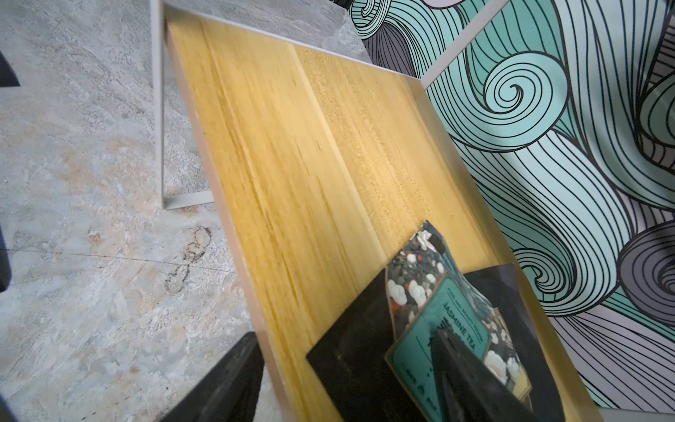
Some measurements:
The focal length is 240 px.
How long would a straight line from the jasmine tea bag at (438, 303) to the dark sachet at (506, 289) be?
(A) 10 mm
(B) 40 mm
(C) 20 mm
(D) 81 mm
D
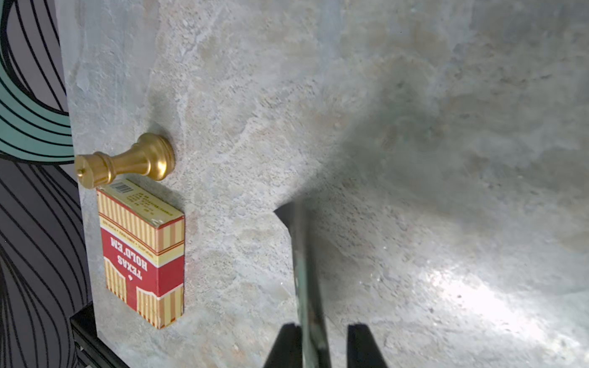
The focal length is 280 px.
How long would a straight line from the point at (392, 7) to the box at (141, 254) be?
(A) 208 mm
(B) 357 mm
(C) 614 mm
(D) 121 mm
A
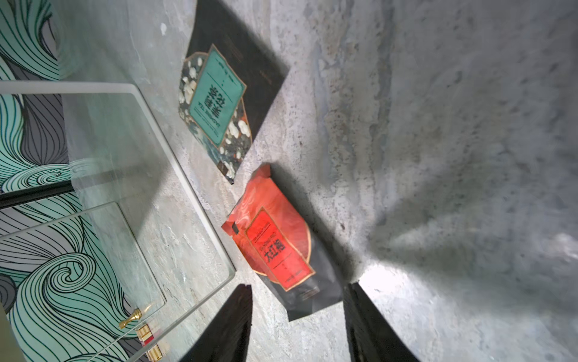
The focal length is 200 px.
How long would a straight line from the point at (192, 325) to the red tea bag at (271, 238) be?
(A) 469 mm
(B) 306 mm
B
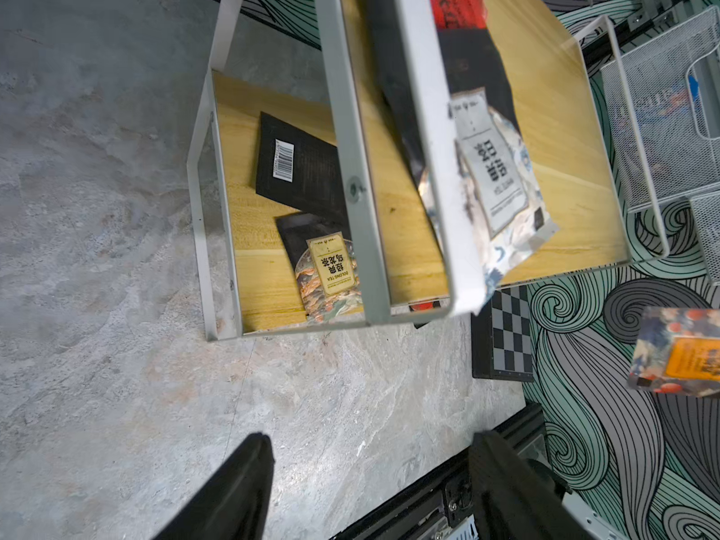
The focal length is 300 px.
How long would a straight line from the flat black sachet at (295, 163) to the point at (466, 155) be?
(A) 293 mm
(B) 198 mm
B
